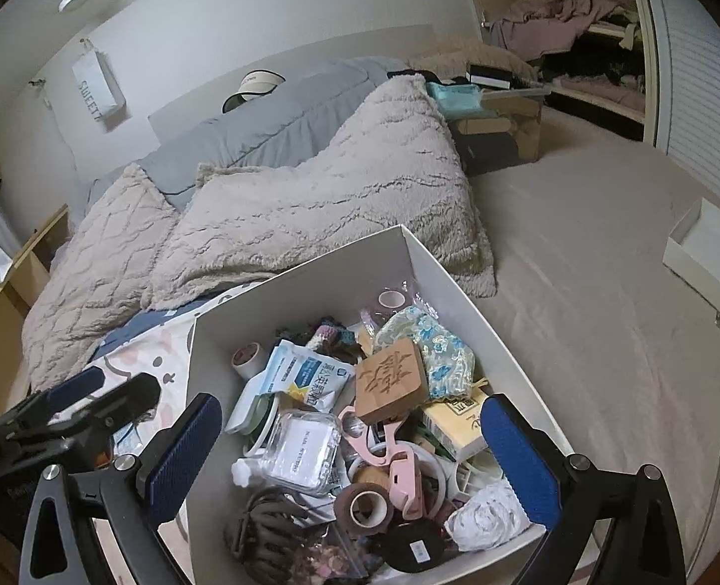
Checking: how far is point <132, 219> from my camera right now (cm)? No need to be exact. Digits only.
63

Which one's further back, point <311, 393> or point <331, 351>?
point <331, 351>

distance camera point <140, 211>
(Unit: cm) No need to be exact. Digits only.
65

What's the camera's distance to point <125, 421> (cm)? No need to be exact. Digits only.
10

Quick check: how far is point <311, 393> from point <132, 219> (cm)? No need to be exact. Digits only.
72

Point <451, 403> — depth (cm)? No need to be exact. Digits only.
23

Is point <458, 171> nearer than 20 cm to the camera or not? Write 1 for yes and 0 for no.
0

